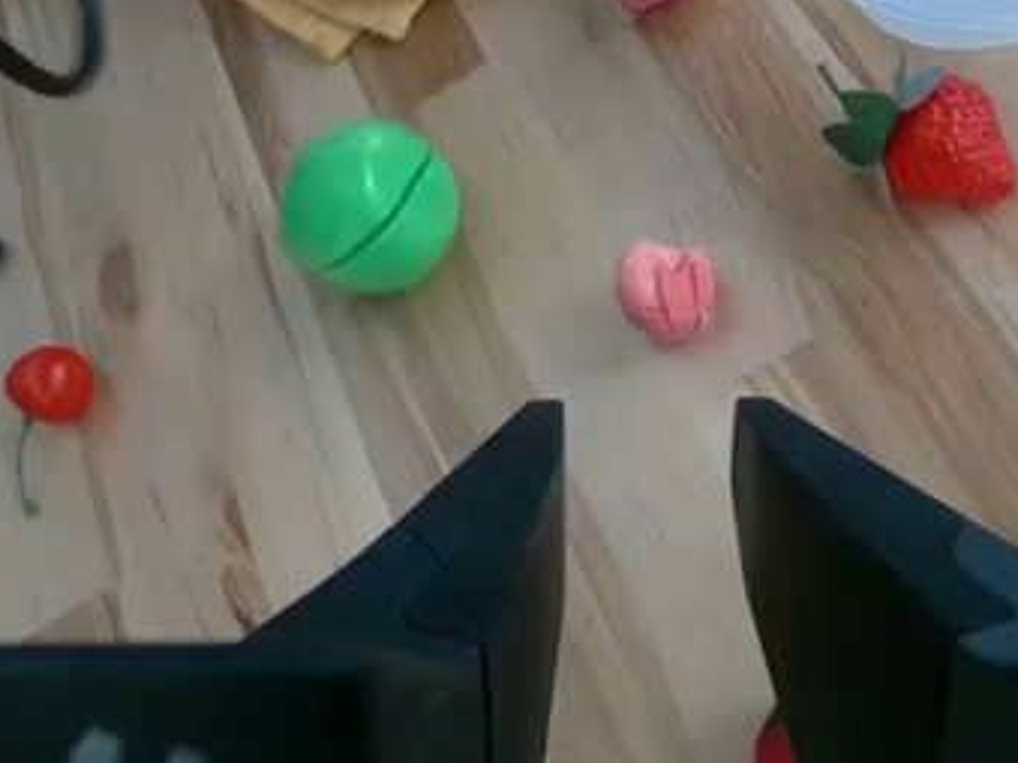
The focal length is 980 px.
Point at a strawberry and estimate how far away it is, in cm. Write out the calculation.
Pixel: (920, 130)
Edges: (827, 136), (1004, 136)
Apparent size = 1004 - 827 = 177 px
Physical size ≈ 4.2 cm
Depth = focal length · physical size / apparent size = 980 · 4.2 / 177 = 23.3 cm
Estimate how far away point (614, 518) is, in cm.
25.3
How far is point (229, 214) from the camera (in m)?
0.332
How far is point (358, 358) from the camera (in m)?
0.296
